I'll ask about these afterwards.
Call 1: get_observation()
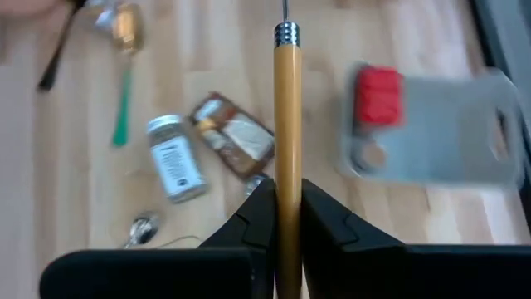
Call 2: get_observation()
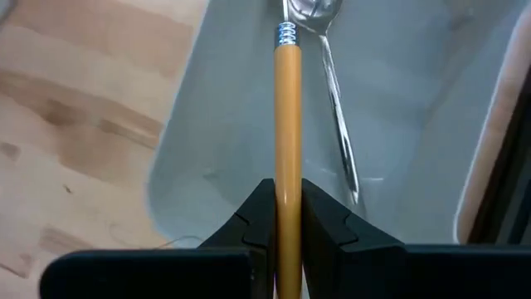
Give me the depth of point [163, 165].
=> Approximately 196 mm
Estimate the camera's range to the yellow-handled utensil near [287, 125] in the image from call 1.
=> Approximately 87 mm
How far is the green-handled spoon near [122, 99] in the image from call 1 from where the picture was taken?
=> Approximately 381 mm
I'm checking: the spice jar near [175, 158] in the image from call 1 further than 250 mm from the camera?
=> Yes
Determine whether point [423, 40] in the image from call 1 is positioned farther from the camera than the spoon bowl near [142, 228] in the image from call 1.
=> Yes
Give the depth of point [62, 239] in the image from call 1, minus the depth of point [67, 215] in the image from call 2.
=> 147 mm
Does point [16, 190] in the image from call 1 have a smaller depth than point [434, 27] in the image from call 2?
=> No
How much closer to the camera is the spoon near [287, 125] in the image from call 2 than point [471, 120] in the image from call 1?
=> 297 mm
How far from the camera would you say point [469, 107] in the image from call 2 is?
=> Approximately 172 mm
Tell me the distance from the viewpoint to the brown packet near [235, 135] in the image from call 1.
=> Approximately 364 mm
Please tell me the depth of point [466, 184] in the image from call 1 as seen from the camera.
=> Approximately 358 mm
